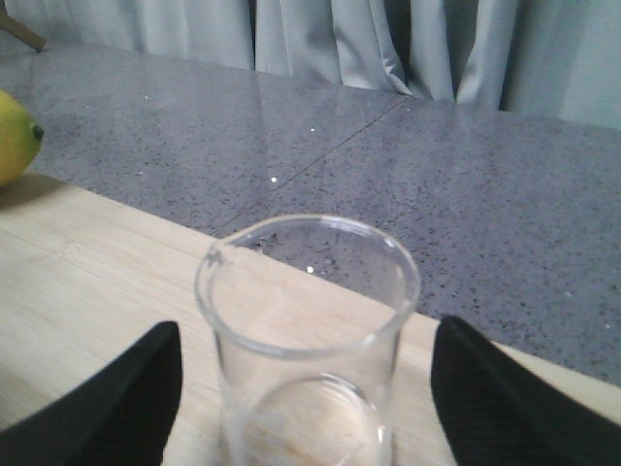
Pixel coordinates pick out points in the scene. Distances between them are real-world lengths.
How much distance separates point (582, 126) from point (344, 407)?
0.369 metres

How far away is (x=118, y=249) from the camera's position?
21.8 cm

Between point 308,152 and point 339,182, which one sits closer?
point 339,182

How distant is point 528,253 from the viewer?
24.6cm

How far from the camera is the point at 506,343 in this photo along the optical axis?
0.629 ft

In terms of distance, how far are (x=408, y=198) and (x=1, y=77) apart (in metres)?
0.510

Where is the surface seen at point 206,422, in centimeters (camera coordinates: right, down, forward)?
(-3.1, 5.8, 13.9)

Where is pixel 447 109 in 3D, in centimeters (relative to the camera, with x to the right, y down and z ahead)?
(12.6, -10.7, 44.9)

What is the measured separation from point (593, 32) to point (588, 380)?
0.361 m

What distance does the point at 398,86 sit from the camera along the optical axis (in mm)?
486

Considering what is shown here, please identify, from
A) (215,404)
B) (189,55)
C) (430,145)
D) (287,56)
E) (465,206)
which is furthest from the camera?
(189,55)

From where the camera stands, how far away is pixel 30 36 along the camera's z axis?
0.640m

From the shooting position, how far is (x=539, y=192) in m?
0.304

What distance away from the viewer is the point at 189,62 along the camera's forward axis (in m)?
0.607

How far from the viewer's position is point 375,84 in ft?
1.652

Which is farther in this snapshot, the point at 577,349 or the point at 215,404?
the point at 577,349

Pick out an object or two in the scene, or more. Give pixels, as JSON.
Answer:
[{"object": "clear glass beaker", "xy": [306, 340]}]

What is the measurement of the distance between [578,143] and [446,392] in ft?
1.101
